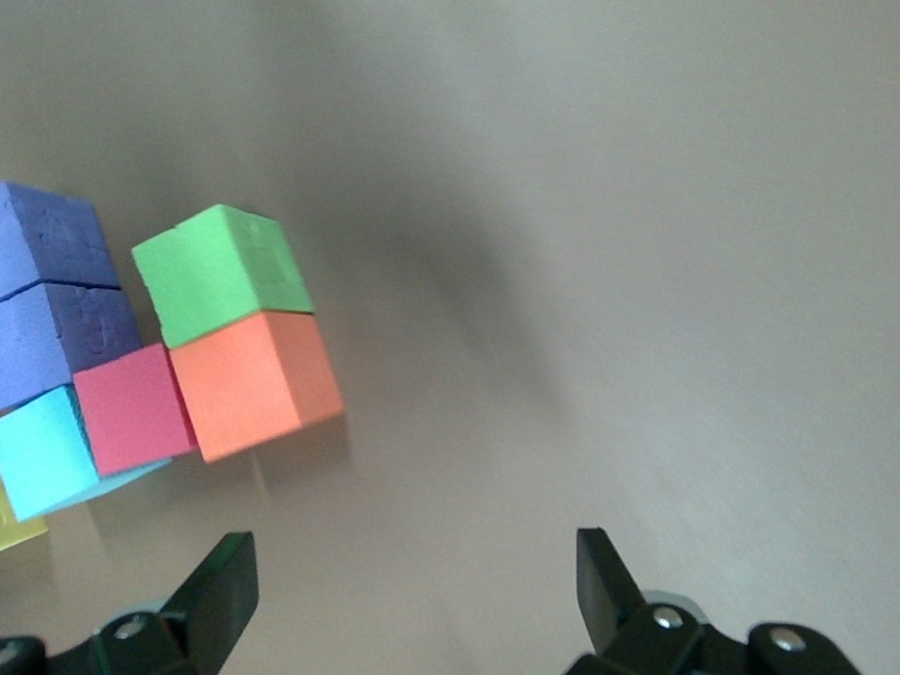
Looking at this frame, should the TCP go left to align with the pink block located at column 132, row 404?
Yes

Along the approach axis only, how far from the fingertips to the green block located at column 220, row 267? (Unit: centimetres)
13.0

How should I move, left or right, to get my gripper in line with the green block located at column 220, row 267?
left

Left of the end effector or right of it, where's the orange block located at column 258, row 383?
left

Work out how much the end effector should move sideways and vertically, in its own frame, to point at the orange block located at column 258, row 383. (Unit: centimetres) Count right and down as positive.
-8.8, -2.4

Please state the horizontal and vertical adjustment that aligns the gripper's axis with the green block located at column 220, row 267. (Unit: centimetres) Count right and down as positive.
-10.9, -8.3

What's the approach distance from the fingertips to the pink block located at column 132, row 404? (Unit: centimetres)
13.2

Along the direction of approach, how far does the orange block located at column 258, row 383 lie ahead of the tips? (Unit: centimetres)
11.9

